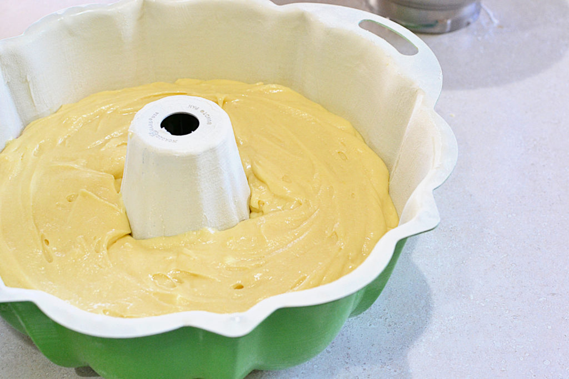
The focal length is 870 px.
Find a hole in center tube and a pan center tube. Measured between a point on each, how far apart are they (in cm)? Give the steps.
Hole in center tube: at (180, 124), depth ≈ 47.4 cm
Pan center tube: at (183, 169), depth ≈ 44.6 cm
Offset in the image plane ≈ 2.6 cm
Depth offset = 47.4 - 44.6 = 2.8 cm
Straight-line distance = √(offset in the image plane² + depth offset²) = √(2.6² + 2.8²) = 3.8 cm
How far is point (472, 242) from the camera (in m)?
0.525
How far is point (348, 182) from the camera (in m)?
0.497
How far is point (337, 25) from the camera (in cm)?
53.0
